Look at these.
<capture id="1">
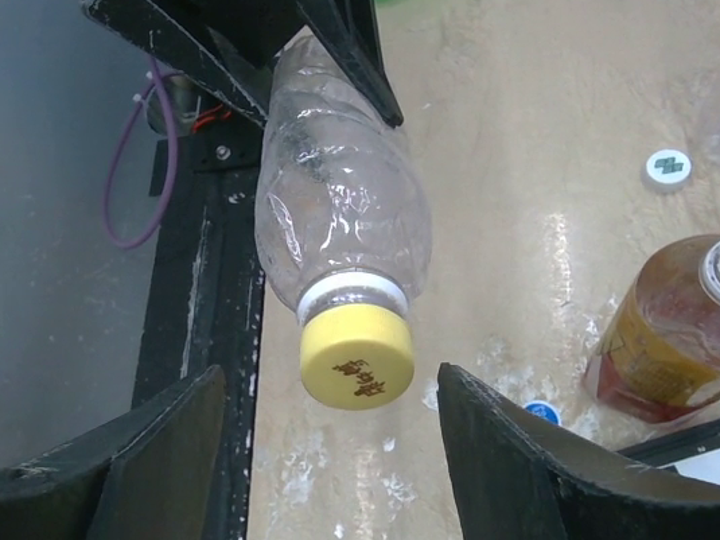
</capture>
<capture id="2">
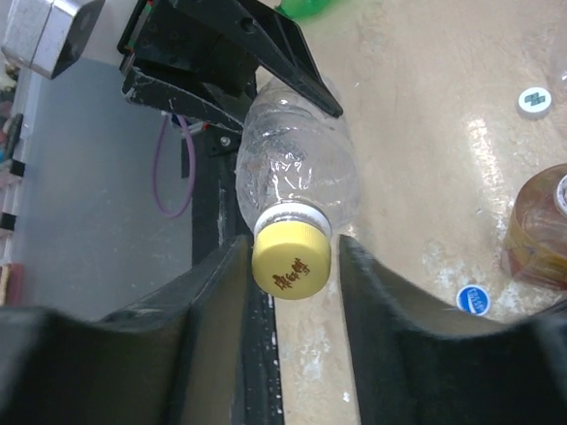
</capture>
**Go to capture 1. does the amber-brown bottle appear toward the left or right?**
right

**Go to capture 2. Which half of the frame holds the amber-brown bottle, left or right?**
right

